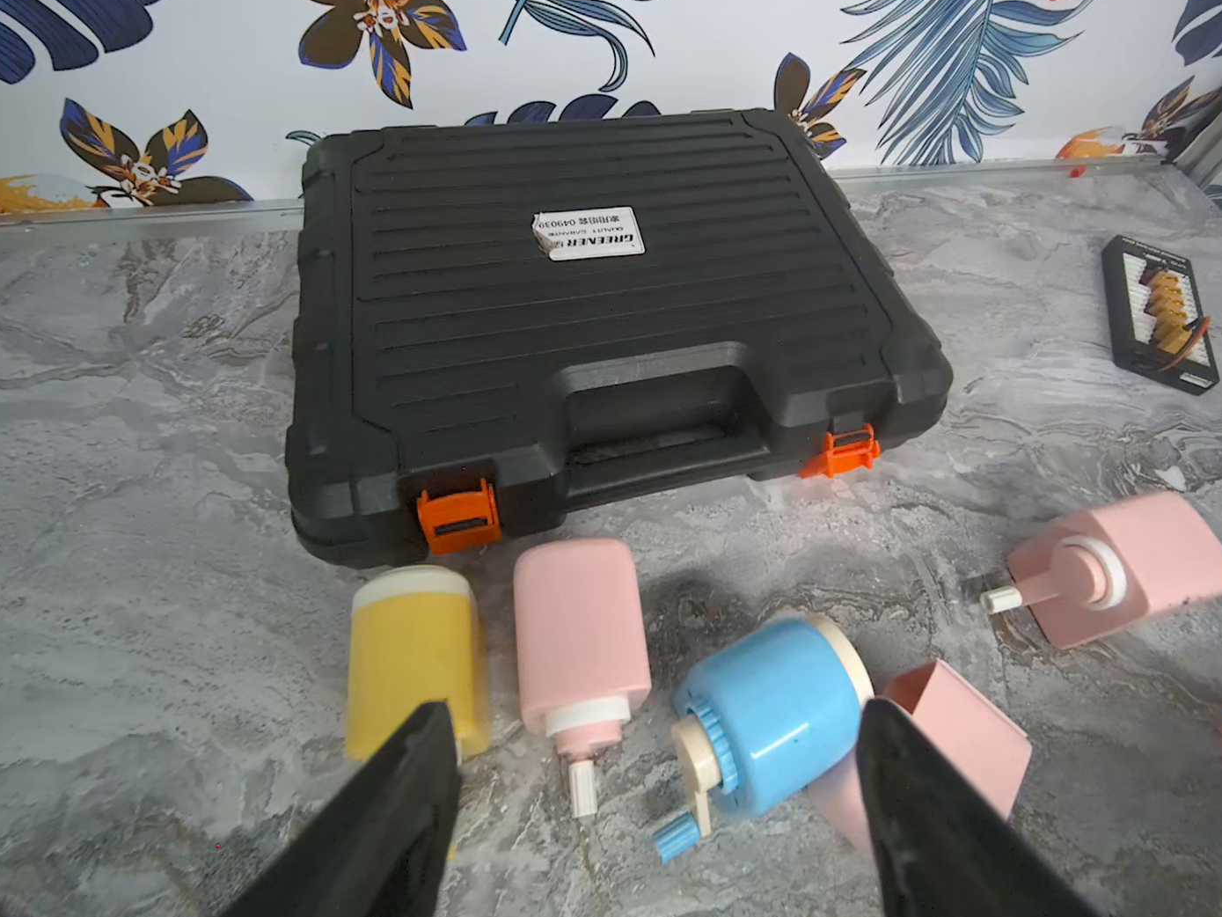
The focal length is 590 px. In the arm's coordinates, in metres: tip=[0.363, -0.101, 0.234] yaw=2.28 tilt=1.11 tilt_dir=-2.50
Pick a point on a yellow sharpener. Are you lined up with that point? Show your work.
Yellow sharpener: at (412, 671)
Spot straight below the gripper: (595, 825)
Gap right in the picture ≈ -0.075 m
Gap up in the picture ≈ 0.041 m
Picture right, in the arm's axes = (cos(yaw), sin(yaw)) = (cos(2.28), sin(2.28)) = (-0.651, 0.759)
Picture up, in the arm's axes = (-sin(yaw), cos(yaw)) = (-0.759, -0.651)
Move = gap right · picture right + gap up · picture up = -0.075 · (-0.651, 0.759) + 0.041 · (-0.759, -0.651) = (0.018, -0.084) m
Target = tip + move = (0.363, -0.101) + (0.018, -0.084) = (0.381, -0.185) m
Length of the move = √(0.018² + (-0.084)²) = 0.086 m
Lined up (within 0.02 m)? 0.086 ≥ 0.02, so no
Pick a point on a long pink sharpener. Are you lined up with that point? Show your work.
Long pink sharpener: at (575, 624)
Spot straight below the gripper: (595, 825)
Gap right in the picture ≈ -0.016 m
Gap up in the picture ≈ 0.061 m
Picture right, in the arm's axes = (cos(yaw), sin(yaw)) = (cos(2.28), sin(2.28)) = (-0.651, 0.759)
Picture up, in the arm's axes = (-sin(yaw), cos(yaw)) = (-0.759, -0.651)
Move = gap right · picture right + gap up · picture up = -0.016 · (-0.651, 0.759) + 0.061 · (-0.759, -0.651) = (-0.036, -0.052) m
Target = tip + move = (0.363, -0.101) + (-0.036, -0.052) = (0.327, -0.153) m
Length of the move = √((-0.036)² + (-0.052)²) = 0.063 m
Lined up (within 0.02 m)? 0.063 ≥ 0.02, so no
